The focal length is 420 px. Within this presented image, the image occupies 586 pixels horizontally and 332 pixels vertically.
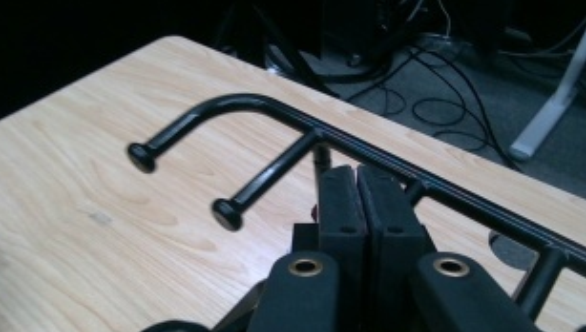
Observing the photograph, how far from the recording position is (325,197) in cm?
9.5

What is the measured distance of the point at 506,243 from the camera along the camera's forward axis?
1.108 feet

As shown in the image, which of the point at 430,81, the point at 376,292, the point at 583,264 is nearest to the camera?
the point at 376,292

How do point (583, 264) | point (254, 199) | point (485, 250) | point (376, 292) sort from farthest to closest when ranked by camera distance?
point (485, 250), point (254, 199), point (583, 264), point (376, 292)

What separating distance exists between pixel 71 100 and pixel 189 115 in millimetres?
438

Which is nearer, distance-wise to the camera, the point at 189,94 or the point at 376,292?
the point at 376,292

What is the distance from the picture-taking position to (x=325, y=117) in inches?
18.62

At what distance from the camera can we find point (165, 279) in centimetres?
33.6

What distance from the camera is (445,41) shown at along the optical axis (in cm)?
180.0

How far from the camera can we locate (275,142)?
17.65 inches

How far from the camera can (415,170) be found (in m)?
0.138

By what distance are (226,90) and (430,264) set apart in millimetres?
482

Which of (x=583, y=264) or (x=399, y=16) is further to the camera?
(x=399, y=16)

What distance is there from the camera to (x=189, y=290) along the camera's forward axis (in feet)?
1.075

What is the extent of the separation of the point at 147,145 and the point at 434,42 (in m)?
1.866

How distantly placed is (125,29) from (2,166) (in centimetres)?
84.9

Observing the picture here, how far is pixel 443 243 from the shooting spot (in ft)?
1.110

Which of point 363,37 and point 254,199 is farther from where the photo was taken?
point 363,37

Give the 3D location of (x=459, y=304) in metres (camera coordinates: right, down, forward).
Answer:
(0.025, 0.021, 0.060)

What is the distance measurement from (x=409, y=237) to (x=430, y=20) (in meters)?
1.883

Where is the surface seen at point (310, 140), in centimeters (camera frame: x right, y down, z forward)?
(0.7, -0.9, 15.6)

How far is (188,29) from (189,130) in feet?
4.422

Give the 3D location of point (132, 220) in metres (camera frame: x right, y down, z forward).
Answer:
(-0.145, 0.050, 0.385)
